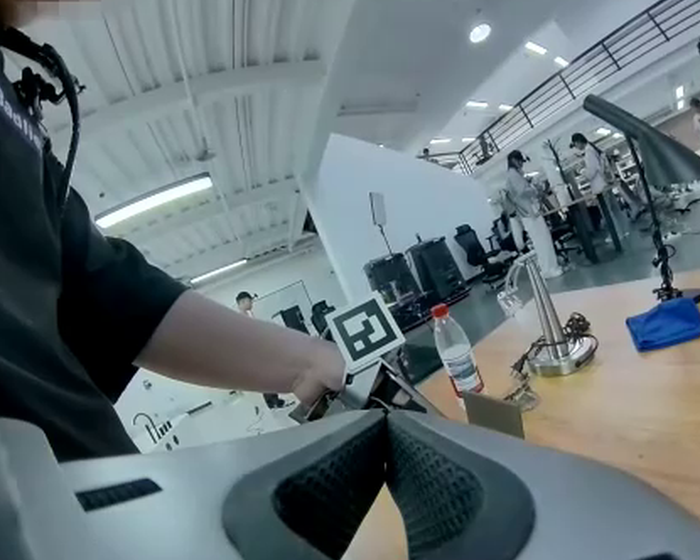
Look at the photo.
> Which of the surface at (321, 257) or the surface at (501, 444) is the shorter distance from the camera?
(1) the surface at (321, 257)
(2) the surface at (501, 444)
2
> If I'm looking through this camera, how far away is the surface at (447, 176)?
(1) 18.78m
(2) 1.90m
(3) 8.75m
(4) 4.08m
4
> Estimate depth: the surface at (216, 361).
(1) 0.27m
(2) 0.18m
1
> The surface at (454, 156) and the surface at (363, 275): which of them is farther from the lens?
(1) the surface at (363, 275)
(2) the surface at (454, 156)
2
